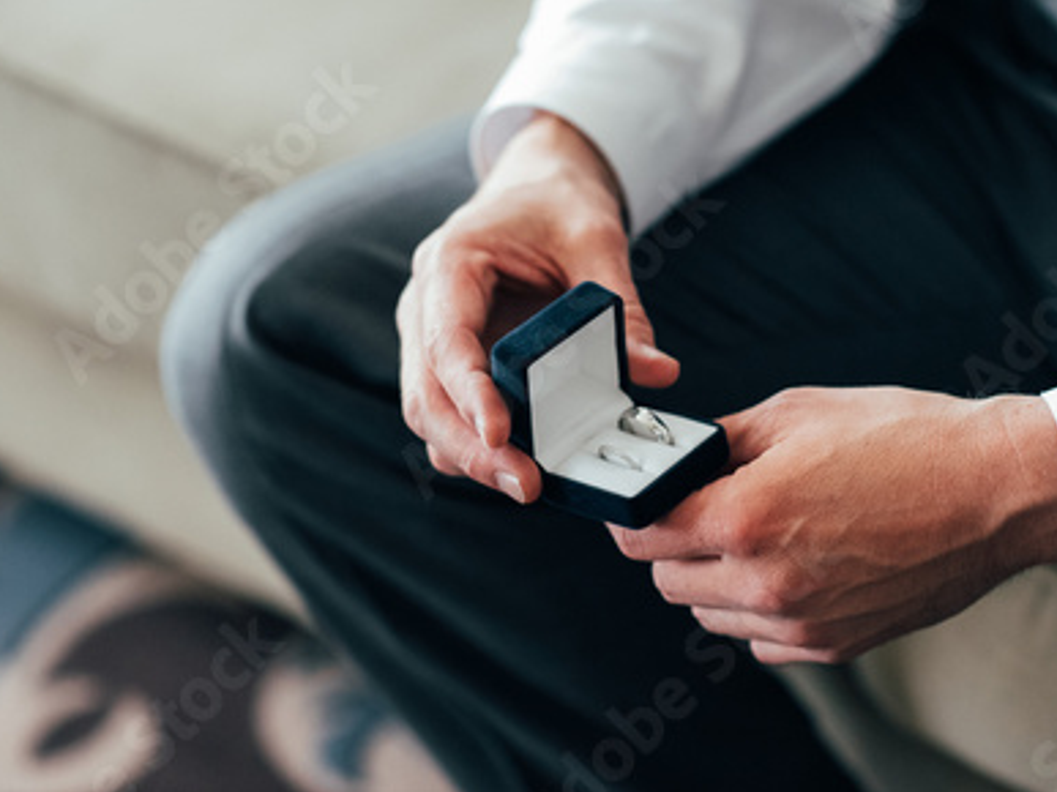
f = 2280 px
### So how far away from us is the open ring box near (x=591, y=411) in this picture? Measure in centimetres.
~62cm.

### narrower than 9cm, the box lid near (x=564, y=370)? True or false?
True.

